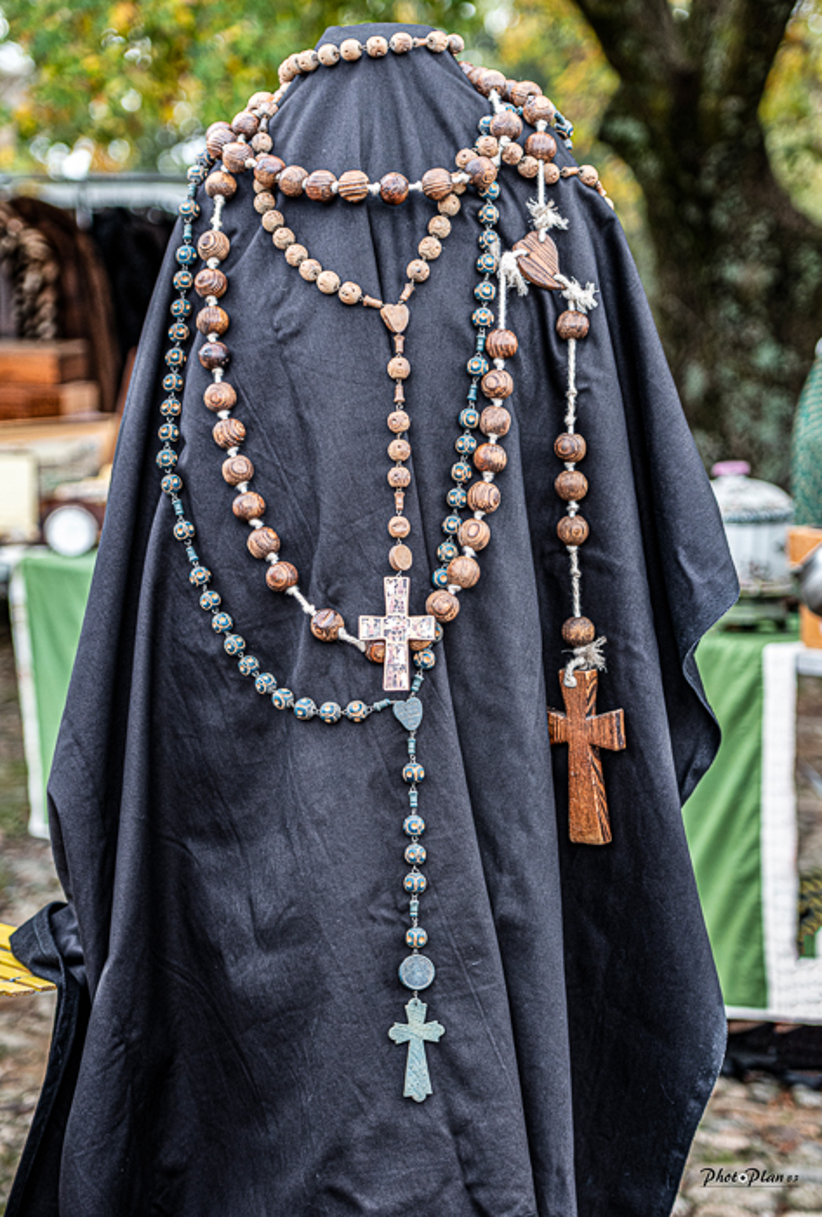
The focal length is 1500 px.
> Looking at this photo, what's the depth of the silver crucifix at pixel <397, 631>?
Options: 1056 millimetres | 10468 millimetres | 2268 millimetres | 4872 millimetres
1056 millimetres
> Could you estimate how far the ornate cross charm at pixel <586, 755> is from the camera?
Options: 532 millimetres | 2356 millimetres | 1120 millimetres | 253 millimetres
1120 millimetres
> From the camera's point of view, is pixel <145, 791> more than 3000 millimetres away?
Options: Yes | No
No
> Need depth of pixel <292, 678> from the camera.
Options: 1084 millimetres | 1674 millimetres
1084 millimetres
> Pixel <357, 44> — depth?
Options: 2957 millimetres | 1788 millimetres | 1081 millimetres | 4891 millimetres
1081 millimetres
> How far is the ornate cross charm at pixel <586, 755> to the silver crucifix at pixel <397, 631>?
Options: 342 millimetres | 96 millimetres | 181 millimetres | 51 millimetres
181 millimetres
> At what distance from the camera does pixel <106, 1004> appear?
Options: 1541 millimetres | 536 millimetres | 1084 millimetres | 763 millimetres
1084 millimetres
